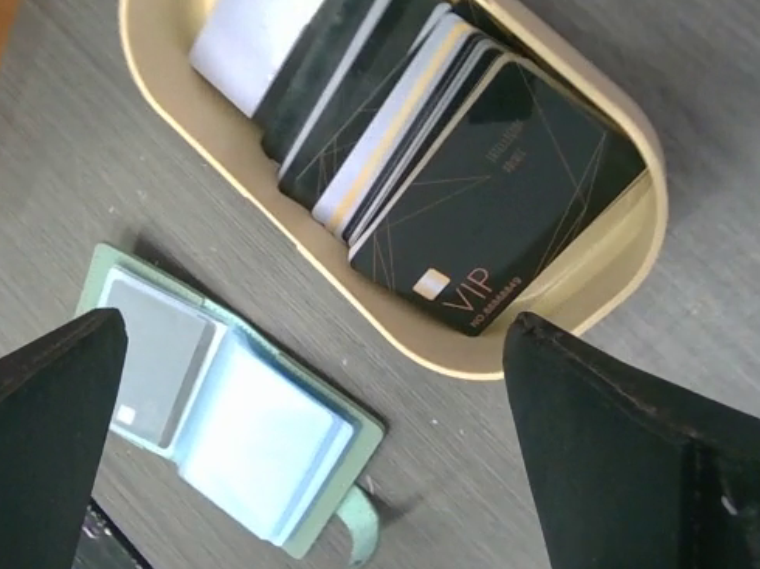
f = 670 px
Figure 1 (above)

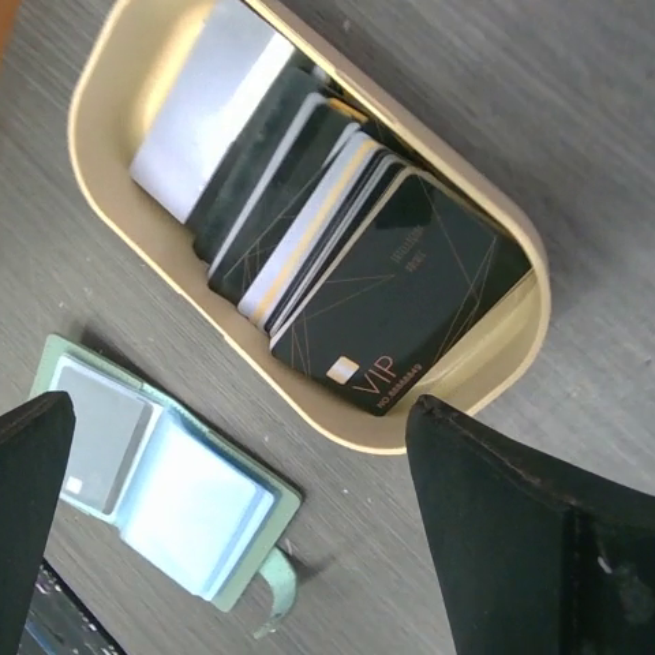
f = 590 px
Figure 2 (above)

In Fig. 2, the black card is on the right.
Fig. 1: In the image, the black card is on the right.
